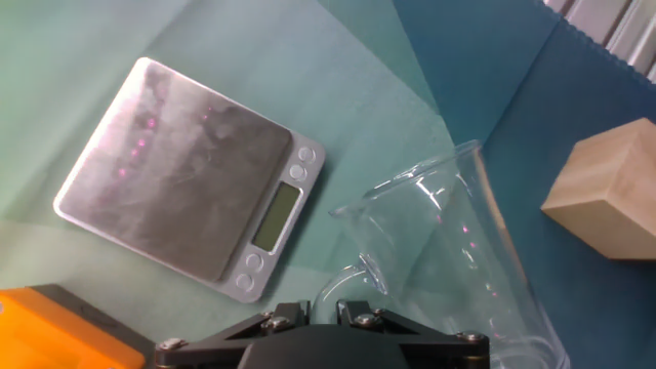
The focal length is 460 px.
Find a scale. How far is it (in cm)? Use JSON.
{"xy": [190, 182], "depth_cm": 26.8}
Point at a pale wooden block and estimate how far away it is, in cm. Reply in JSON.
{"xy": [600, 203], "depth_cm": 26.5}
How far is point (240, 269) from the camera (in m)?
0.269
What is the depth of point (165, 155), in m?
0.268
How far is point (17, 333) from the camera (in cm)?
19.9
